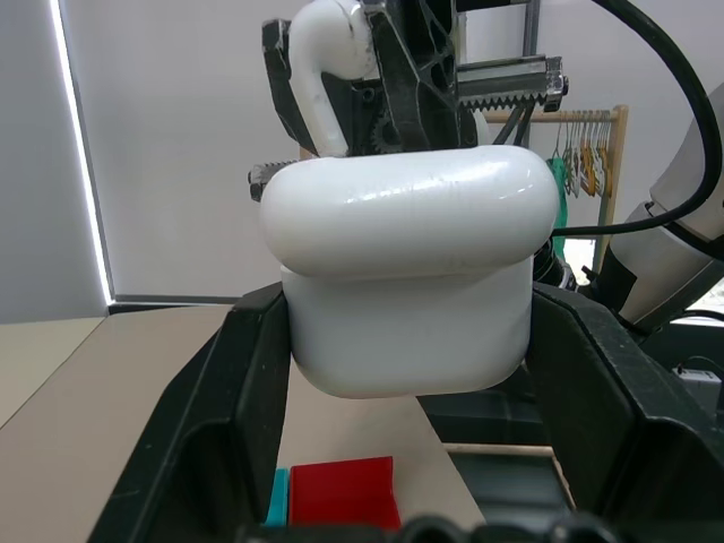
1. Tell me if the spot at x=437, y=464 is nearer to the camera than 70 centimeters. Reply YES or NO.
YES
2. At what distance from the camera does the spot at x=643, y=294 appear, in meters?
0.301 meters
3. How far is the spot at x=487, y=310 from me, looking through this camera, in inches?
3.3 inches
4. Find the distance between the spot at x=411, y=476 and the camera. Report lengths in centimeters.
34.1 centimeters
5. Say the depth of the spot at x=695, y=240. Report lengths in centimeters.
26.9 centimeters
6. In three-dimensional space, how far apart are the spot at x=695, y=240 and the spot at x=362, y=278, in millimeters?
277 millimeters
